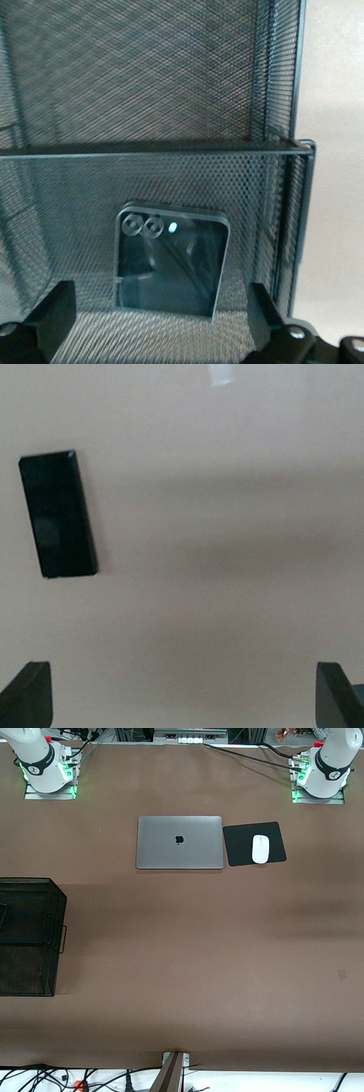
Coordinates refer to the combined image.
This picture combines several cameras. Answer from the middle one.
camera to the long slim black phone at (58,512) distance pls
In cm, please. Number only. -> 54.5
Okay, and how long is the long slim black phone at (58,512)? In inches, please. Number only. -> 6.1
